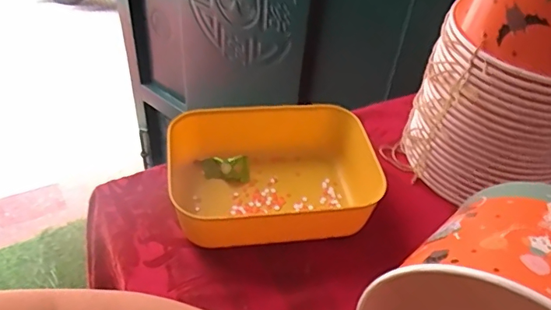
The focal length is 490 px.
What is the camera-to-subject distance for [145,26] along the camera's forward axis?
118.2cm

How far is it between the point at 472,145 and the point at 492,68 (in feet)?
0.28

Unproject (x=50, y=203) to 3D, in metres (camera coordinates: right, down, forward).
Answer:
(-0.742, 0.161, 1.595)

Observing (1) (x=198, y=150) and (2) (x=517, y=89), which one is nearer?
(2) (x=517, y=89)

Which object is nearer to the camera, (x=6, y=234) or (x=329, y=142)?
(x=329, y=142)

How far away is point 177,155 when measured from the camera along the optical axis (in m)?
0.50

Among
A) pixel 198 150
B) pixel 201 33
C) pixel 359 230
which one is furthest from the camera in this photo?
pixel 201 33

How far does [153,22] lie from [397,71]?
0.65 m

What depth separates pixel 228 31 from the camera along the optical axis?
0.95 meters

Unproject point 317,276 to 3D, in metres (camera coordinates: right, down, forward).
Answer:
(0.037, 0.107, 0.427)

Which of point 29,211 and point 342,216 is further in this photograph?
point 29,211

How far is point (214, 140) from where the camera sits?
0.51m

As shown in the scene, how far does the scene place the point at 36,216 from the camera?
156.5 centimetres

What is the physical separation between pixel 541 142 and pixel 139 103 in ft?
3.46

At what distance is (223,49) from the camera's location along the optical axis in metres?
0.96

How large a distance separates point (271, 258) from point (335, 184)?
0.380ft

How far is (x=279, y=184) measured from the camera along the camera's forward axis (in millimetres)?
504

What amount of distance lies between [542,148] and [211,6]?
684 millimetres

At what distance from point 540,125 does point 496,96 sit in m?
0.05

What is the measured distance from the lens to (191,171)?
505mm

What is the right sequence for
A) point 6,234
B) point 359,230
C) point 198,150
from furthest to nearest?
1. point 6,234
2. point 198,150
3. point 359,230

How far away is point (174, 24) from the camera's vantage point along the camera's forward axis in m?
1.10

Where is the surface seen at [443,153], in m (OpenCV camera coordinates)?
(0.167, -0.001, 0.488)
